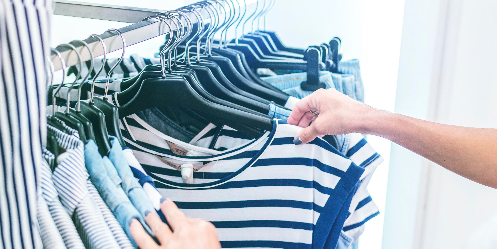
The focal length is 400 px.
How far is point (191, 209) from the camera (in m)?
0.646
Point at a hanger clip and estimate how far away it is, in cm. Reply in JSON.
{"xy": [313, 70], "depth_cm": 82.2}
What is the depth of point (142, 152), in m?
0.659
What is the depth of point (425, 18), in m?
0.999
